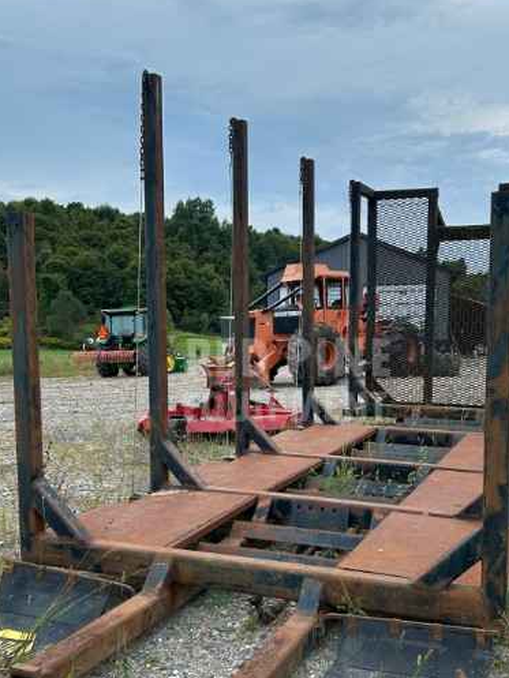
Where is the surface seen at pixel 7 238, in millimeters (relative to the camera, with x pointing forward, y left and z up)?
(3391, 991, 402)

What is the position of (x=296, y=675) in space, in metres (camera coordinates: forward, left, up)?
(2.80, -0.15, -1.19)

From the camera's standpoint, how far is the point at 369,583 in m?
2.98

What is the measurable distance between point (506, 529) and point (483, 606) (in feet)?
0.95

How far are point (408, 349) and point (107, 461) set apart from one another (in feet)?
10.3

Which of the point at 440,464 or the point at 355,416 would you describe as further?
the point at 355,416

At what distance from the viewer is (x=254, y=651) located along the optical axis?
3075 millimetres

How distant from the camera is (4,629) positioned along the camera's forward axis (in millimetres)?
3122

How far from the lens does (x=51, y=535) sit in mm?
3574

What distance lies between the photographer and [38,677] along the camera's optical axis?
2.55 metres

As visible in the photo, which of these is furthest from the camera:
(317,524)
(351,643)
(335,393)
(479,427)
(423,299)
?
(335,393)

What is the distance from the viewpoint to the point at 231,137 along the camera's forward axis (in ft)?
18.0

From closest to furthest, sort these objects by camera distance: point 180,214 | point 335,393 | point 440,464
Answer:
point 440,464 → point 335,393 → point 180,214

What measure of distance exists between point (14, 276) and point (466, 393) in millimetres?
5618

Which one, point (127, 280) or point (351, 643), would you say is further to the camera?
point (127, 280)

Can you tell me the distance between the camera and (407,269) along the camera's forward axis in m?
8.14

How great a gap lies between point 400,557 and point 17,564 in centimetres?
162

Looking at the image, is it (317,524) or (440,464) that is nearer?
(317,524)

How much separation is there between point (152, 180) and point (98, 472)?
10.5ft

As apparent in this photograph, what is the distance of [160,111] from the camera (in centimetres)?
442

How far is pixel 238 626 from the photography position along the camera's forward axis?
10.9ft

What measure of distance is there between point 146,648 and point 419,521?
145cm

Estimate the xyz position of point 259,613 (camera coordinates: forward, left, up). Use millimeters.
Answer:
(3383, -22, -1157)
